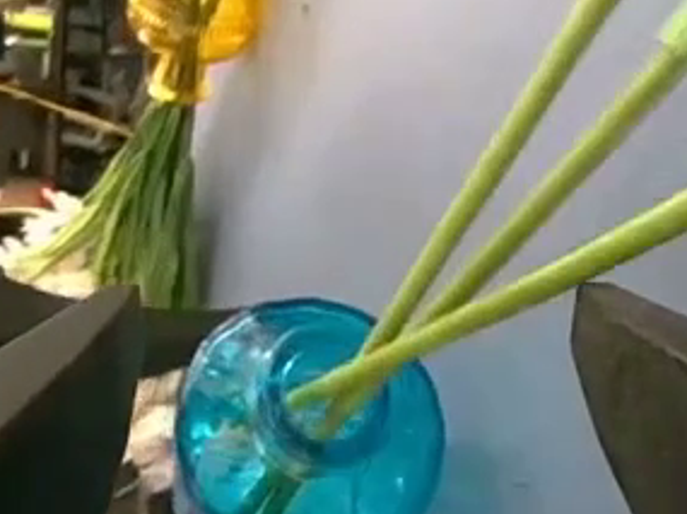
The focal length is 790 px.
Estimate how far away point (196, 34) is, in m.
0.379
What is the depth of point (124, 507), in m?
0.496
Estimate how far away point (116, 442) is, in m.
0.093
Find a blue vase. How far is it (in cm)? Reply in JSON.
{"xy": [357, 479], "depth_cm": 16.8}
